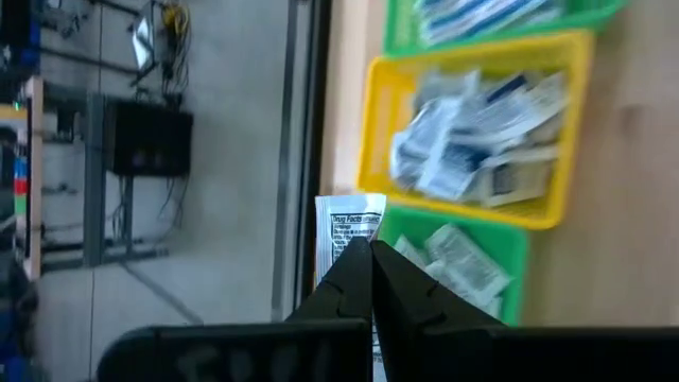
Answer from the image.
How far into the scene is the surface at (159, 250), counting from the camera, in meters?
Approx. 2.881 meters.

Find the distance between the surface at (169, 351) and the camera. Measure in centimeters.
Approx. 3.5 centimeters.

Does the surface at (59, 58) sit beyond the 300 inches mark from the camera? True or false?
False.

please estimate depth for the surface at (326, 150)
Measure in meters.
Approx. 0.399 meters.

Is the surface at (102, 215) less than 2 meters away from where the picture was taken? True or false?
False.

